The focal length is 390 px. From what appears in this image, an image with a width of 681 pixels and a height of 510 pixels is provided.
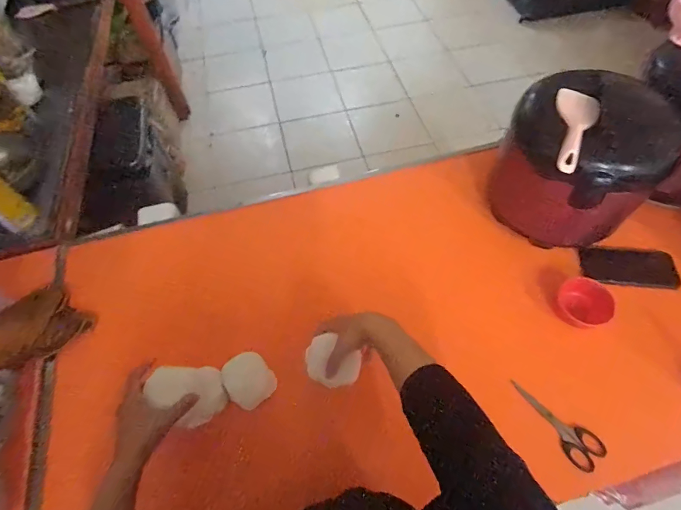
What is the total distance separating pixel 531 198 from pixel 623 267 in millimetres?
225

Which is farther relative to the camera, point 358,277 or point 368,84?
point 368,84

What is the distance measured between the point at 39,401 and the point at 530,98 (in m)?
0.976

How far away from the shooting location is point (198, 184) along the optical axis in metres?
2.317

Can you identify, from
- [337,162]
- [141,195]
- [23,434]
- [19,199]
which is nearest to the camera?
[23,434]

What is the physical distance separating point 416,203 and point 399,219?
0.055 meters

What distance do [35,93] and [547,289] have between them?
4.542ft

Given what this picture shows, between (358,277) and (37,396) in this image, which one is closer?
(37,396)

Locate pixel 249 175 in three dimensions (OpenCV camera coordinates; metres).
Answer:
(-0.555, -0.488, 2.382)

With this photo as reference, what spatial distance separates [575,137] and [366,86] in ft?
6.986

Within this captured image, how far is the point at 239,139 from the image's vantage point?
2.325 m

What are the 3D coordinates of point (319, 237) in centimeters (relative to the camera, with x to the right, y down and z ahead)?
(-5.1, -4.3, 94.9)

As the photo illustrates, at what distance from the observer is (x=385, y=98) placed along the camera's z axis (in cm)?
246.4

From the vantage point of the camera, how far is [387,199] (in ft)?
2.929

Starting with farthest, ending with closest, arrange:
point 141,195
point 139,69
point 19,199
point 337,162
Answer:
1. point 337,162
2. point 139,69
3. point 141,195
4. point 19,199

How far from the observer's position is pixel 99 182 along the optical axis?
1322mm

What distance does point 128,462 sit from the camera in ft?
1.676

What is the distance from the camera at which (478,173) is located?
0.799 meters

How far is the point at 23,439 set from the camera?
2.012ft

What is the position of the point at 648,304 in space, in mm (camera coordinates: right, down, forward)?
(512, 82, 637)

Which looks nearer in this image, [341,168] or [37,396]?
[37,396]

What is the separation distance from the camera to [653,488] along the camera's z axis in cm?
77.1

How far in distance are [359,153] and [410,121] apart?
369 millimetres
